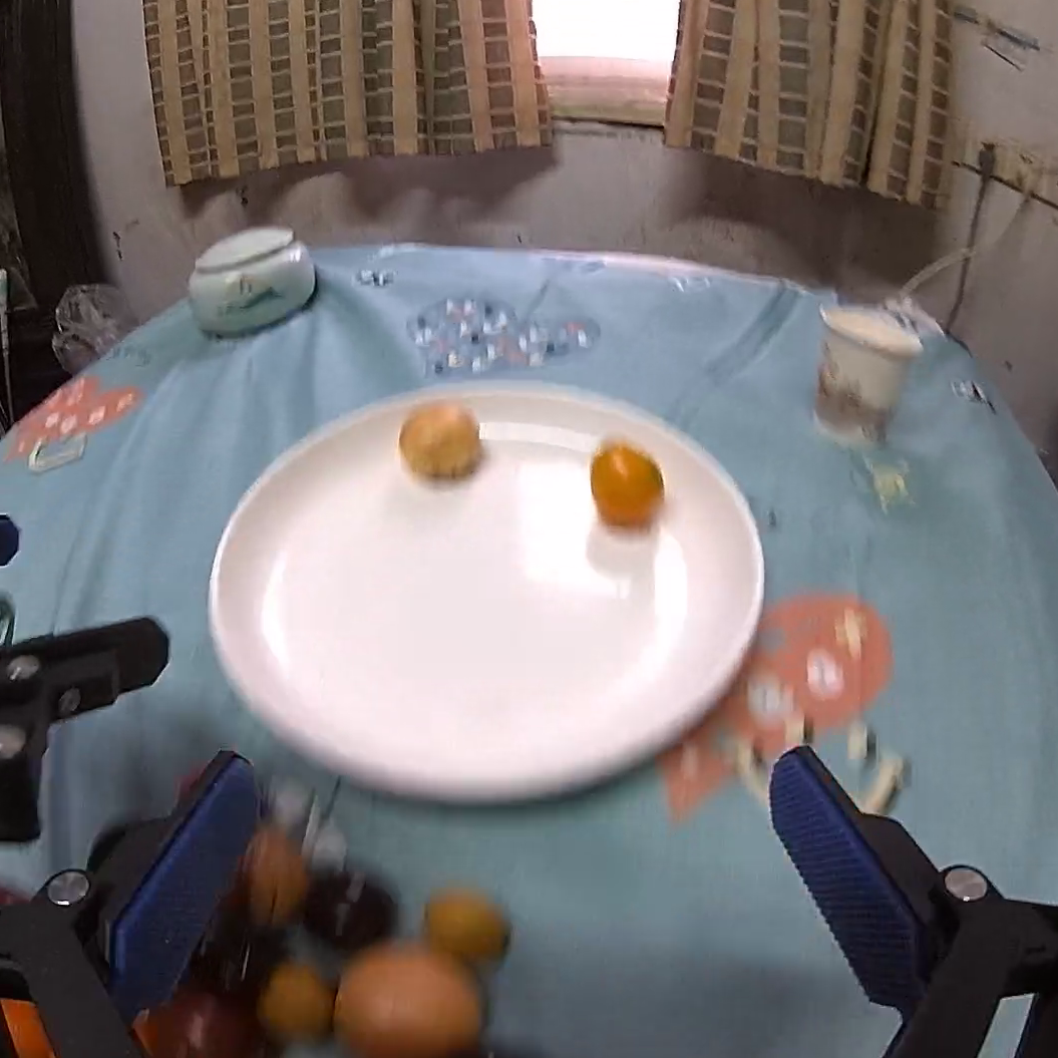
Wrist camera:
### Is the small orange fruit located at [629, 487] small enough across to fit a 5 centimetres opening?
yes

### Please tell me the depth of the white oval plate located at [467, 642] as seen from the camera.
27.2 centimetres

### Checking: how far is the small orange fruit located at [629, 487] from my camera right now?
29.9 centimetres

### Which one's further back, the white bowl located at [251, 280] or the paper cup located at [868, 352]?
the white bowl

